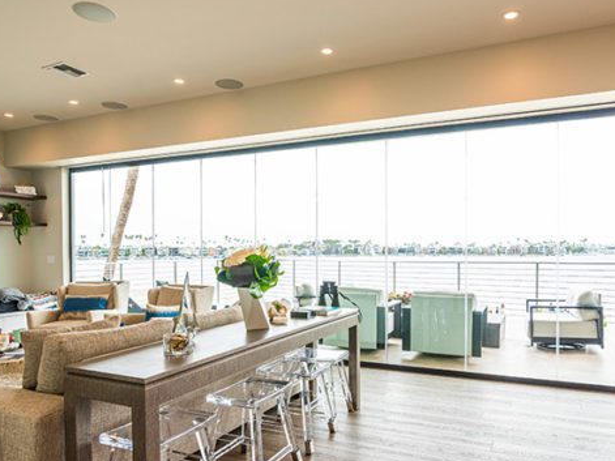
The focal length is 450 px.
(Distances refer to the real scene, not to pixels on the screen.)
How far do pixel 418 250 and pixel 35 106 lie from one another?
533 cm

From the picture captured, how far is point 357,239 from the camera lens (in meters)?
5.70

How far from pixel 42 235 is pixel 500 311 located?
7.28 metres

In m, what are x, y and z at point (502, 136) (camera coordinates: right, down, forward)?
(2.11, -1.00, 4.78)

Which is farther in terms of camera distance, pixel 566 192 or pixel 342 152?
pixel 342 152

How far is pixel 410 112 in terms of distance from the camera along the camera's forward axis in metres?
4.52

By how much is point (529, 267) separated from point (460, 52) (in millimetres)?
2525

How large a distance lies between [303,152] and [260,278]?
10.8 ft

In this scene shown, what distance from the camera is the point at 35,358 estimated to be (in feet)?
7.63

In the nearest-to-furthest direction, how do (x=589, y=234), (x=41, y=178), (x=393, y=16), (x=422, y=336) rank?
(x=393, y=16) → (x=589, y=234) → (x=422, y=336) → (x=41, y=178)

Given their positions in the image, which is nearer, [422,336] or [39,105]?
[422,336]

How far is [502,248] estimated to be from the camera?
4887mm

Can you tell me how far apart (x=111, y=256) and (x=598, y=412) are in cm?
690

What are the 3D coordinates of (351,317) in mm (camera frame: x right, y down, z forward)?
(393, 760, 3813)

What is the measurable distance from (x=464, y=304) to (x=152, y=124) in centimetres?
460

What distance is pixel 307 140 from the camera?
18.8ft

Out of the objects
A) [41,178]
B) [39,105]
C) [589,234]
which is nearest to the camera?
[589,234]

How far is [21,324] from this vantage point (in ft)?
22.2

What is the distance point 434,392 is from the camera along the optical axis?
13.9ft

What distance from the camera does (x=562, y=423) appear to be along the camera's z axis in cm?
336

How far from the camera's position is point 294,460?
9.39ft

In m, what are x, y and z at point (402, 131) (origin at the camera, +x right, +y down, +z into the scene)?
(1.11, -1.13, 5.18)

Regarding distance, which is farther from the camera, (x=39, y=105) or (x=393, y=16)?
(x=39, y=105)
